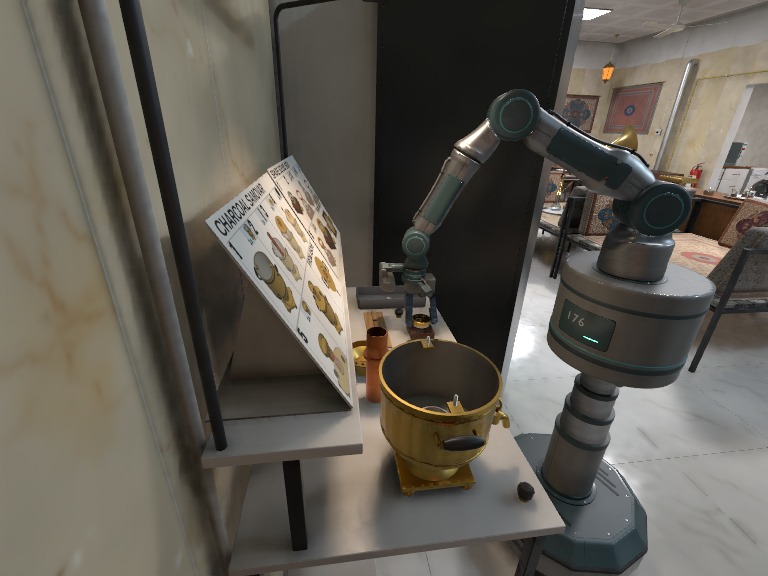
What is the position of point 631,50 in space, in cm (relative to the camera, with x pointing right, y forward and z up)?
(509.8, 744.9, 489.2)

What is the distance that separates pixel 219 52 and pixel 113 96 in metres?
0.45

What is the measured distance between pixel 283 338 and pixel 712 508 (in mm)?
1882

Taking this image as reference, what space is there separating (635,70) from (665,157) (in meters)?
2.08

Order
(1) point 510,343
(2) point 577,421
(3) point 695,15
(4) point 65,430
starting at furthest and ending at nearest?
1. (3) point 695,15
2. (1) point 510,343
3. (2) point 577,421
4. (4) point 65,430

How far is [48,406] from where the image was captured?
0.780ft

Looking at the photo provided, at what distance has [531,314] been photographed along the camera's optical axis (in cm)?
289.9

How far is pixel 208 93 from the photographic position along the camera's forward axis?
57.7cm

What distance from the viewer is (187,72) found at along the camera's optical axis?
49.2 cm

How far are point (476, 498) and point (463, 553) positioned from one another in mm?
847

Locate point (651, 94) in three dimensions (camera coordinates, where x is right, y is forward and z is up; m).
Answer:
(5.180, 7.003, 3.747)

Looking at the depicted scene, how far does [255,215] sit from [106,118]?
230 millimetres

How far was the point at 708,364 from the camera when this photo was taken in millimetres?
2337

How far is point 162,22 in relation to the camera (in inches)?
16.57

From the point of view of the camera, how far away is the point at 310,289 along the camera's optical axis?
60.0 centimetres

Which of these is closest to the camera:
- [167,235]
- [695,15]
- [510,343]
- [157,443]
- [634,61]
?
[157,443]

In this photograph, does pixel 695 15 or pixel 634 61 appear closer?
pixel 695 15

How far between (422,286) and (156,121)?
29.74 inches

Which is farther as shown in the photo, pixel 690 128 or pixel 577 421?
pixel 690 128

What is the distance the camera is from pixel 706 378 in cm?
220.1

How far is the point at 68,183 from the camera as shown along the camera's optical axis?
26.2 centimetres

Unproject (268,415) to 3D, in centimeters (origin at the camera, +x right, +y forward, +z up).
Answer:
(-15.4, 48.1, -17.0)

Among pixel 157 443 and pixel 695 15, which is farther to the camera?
pixel 695 15
